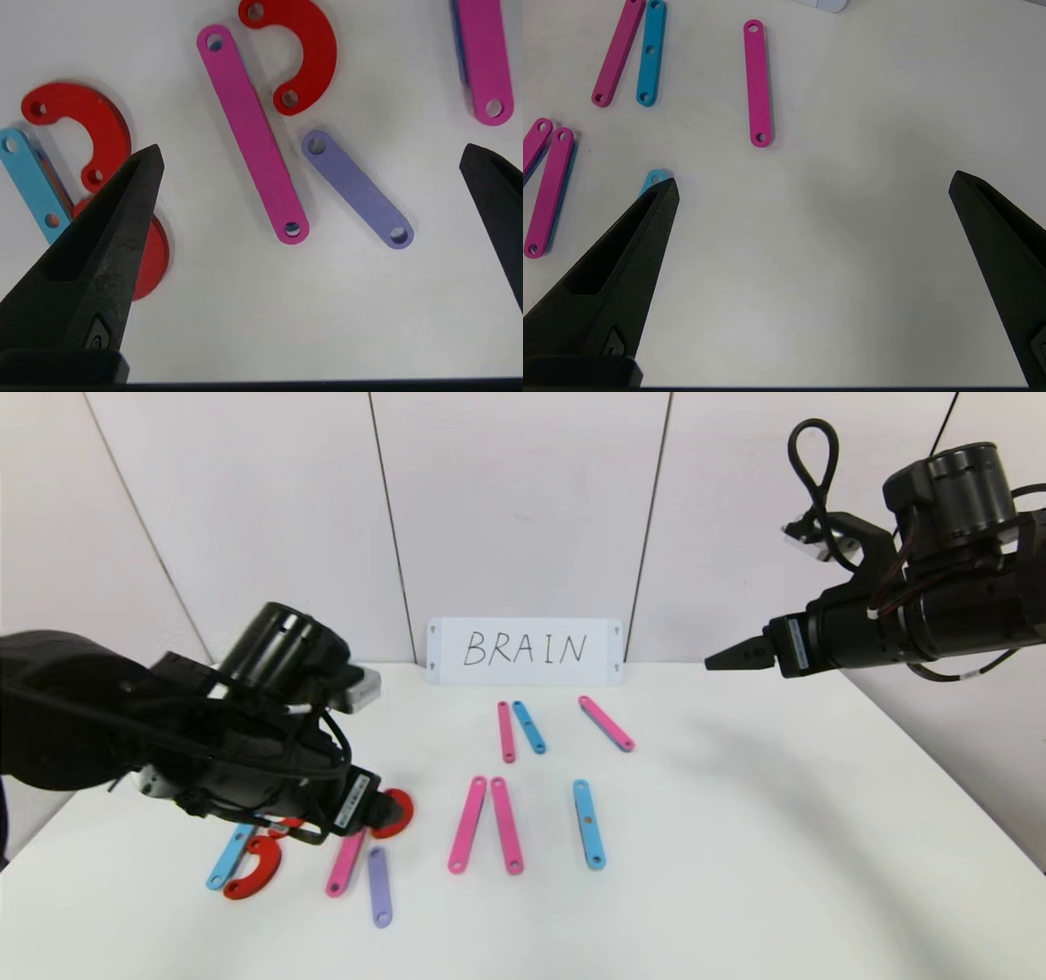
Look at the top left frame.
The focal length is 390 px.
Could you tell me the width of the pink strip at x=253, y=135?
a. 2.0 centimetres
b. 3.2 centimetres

a.

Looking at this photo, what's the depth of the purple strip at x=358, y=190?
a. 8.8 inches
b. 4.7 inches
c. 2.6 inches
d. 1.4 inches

a.

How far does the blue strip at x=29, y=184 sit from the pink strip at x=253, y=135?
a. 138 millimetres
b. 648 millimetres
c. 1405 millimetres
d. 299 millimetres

a.

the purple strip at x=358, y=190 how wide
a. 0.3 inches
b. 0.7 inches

b.

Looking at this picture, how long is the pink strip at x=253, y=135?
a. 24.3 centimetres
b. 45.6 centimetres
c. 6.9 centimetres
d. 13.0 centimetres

d.

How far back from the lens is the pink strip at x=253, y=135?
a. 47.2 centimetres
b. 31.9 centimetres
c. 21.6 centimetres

c.

